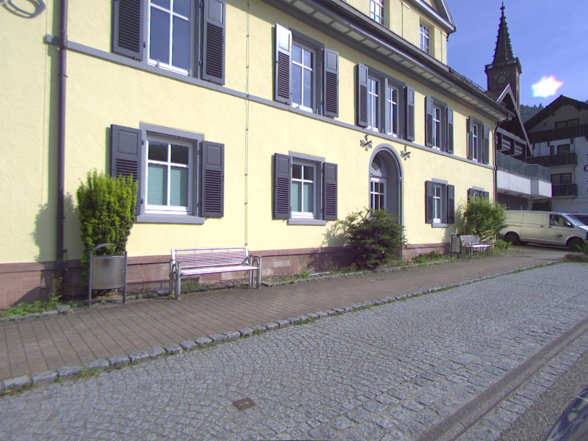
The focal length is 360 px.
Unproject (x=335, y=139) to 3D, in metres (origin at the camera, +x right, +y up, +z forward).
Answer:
(1.21, 2.25, 10.50)

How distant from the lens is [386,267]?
33.0 ft

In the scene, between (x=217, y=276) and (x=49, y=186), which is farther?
(x=217, y=276)

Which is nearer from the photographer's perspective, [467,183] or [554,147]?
[467,183]

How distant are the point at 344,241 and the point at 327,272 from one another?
1.53 meters

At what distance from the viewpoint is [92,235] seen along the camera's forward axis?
5860 mm

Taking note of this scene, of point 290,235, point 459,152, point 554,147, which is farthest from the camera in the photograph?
point 554,147

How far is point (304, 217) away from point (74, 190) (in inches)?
229

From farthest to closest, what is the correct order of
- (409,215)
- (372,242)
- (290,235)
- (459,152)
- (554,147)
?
(554,147) → (459,152) → (409,215) → (372,242) → (290,235)

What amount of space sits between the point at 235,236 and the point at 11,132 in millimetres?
4344

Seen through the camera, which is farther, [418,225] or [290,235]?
[418,225]

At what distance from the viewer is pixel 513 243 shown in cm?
2051

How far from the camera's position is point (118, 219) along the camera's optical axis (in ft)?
19.6

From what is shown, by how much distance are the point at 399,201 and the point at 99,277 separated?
993 cm

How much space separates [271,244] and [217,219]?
1.60 m

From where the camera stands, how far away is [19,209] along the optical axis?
5.71 m

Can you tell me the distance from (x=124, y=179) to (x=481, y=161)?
638 inches

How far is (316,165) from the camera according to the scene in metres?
10.3

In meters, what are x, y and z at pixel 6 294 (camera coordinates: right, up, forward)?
(-4.32, -1.07, 5.52)

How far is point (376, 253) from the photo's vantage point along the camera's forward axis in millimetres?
9894

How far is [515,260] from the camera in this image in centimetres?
1267

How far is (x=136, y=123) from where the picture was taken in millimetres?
6895

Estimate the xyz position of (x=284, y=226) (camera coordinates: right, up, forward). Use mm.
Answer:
(-231, -145, 9259)
